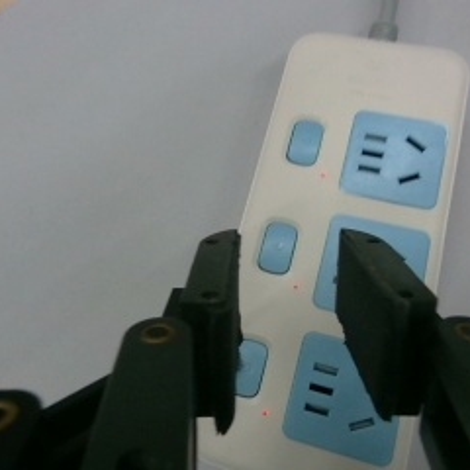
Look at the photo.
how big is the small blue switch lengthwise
about 1.9 centimetres
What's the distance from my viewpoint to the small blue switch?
about 15.2 centimetres
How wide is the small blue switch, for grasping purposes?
about 1.1 centimetres
